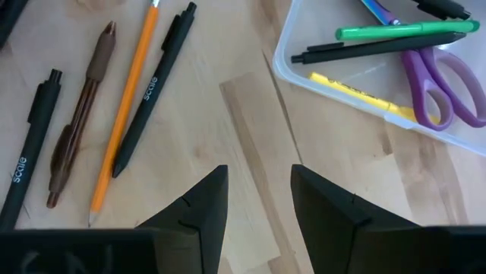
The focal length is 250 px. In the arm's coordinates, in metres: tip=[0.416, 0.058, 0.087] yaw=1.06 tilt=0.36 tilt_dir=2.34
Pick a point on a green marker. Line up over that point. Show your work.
Green marker: pixel (424, 27)
Where the gripper would land: (241, 158)
Offset right in the picture ≈ 0.149 m
Offset up in the picture ≈ 0.109 m
Picture right, in the arm's axes = (cos(yaw), sin(yaw)) = (cos(1.06), sin(1.06)) = (0.489, 0.872)
Picture up, in the arm's axes = (-sin(yaw), cos(yaw)) = (-0.872, 0.489)
Move = offset right * picture right + offset up * picture up = 0.149 * (0.489, 0.872) + 0.109 * (-0.872, 0.489) = (-0.022, 0.183) m
New position = tip + move = (0.416, 0.058) + (-0.022, 0.183) = (0.394, 0.241) m
Distance to move = sqrt((-0.022)^2 + 0.183^2) = 0.184 m
Lined up before the move (within 0.02 m)? 0.184 >= 0.02, so no
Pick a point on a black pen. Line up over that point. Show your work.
Black pen: pixel (49, 87)
Where the gripper would land: (241, 158)
Offset right in the picture ≈ -0.142 m
Offset up in the picture ≈ 0.055 m
Picture right, in the arm's axes = (cos(yaw), sin(yaw)) = (cos(1.06), sin(1.06)) = (0.489, 0.872)
Picture up, in the arm's axes = (-sin(yaw), cos(yaw)) = (-0.872, 0.489)
Move = offset right * picture right + offset up * picture up = -0.142 * (0.489, 0.872) + 0.055 * (-0.872, 0.489) = (-0.117, -0.097) m
New position = tip + move = (0.416, 0.058) + (-0.117, -0.097) = (0.299, -0.039) m
Distance to move = sqrt((-0.117)^2 + (-0.097)^2) = 0.152 m
Lined up before the move (within 0.02 m)? 0.152 >= 0.02, so no
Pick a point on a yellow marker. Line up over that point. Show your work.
Yellow marker: pixel (404, 111)
Where the gripper would land: (241, 158)
Offset right in the picture ≈ 0.144 m
Offset up in the picture ≈ 0.041 m
Picture right, in the arm's axes = (cos(yaw), sin(yaw)) = (cos(1.06), sin(1.06)) = (0.489, 0.872)
Picture up, in the arm's axes = (-sin(yaw), cos(yaw)) = (-0.872, 0.489)
Move = offset right * picture right + offset up * picture up = 0.144 * (0.489, 0.872) + 0.041 * (-0.872, 0.489) = (0.035, 0.146) m
New position = tip + move = (0.416, 0.058) + (0.035, 0.146) = (0.451, 0.204) m
Distance to move = sqrt(0.035^2 + 0.146^2) = 0.150 m
Lined up before the move (within 0.02 m)? 0.150 >= 0.02, so no
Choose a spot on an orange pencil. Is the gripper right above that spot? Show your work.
Orange pencil: pixel (153, 14)
Where the gripper would land: (241, 158)
Offset right in the picture ≈ -0.070 m
Offset up in the picture ≈ 0.112 m
Picture right, in the arm's axes = (cos(yaw), sin(yaw)) = (cos(1.06), sin(1.06)) = (0.489, 0.872)
Picture up, in the arm's axes = (-sin(yaw), cos(yaw)) = (-0.872, 0.489)
Move = offset right * picture right + offset up * picture up = -0.070 * (0.489, 0.872) + 0.112 * (-0.872, 0.489) = (-0.132, -0.006) m
New position = tip + move = (0.416, 0.058) + (-0.132, -0.006) = (0.284, 0.052) m
Distance to move = sqrt((-0.132)^2 + (-0.006)^2) = 0.132 m
Lined up (within 0.02 m)? 0.132 >= 0.02, so no
